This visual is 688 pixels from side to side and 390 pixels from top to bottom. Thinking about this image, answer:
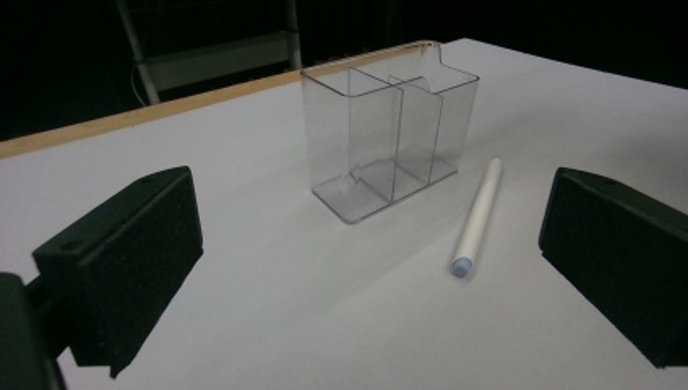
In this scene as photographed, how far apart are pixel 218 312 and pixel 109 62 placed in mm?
1766

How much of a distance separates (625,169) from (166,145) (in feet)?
1.50

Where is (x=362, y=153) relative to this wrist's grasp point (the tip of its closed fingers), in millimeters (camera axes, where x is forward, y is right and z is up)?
(128, 3, 30)

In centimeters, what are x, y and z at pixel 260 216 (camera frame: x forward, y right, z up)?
(28.4, -6.7, -1.7)

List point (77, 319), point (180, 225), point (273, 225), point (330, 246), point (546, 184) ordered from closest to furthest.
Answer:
point (77, 319)
point (180, 225)
point (330, 246)
point (273, 225)
point (546, 184)

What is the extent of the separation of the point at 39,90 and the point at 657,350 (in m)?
2.03

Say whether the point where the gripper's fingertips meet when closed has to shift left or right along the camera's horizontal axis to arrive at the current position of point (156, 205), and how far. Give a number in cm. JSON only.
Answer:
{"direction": "left", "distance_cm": 4.8}

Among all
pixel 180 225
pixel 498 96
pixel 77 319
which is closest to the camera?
pixel 77 319

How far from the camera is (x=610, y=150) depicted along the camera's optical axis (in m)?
0.35

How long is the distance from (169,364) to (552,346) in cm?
20.7

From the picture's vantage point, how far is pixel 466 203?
291mm

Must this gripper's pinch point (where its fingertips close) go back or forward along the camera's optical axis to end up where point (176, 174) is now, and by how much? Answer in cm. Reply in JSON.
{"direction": "back", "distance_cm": 3.1}

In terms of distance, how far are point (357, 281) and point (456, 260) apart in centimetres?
6.5

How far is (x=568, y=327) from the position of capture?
19.9 centimetres

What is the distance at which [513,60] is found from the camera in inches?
23.10

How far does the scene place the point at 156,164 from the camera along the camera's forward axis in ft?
1.14

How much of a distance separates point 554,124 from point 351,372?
1.194 ft

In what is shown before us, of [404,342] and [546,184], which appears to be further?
[546,184]

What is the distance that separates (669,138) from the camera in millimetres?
365

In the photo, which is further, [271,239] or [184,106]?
[184,106]

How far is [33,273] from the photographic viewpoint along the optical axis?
0.24m

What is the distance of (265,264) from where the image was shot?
244mm

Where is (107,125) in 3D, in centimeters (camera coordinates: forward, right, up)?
(45.6, -30.8, 9.1)

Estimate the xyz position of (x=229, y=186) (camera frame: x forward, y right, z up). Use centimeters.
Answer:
(31.9, -10.4, 0.8)

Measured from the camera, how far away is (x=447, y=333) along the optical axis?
0.651 feet

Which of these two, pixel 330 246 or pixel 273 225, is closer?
pixel 330 246

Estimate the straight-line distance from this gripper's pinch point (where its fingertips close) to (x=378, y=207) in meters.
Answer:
0.17
